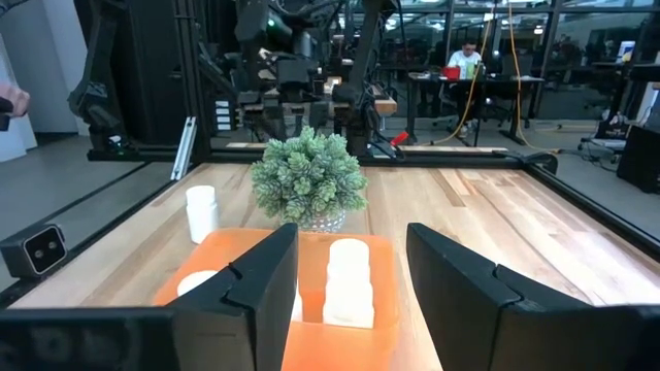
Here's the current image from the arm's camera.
Projected onto the approach axis, the distance from the fingertips to the bottle located at [200, 195] comes to 12in.
To line up with the bottle located at [200, 195], the gripper must shift left.
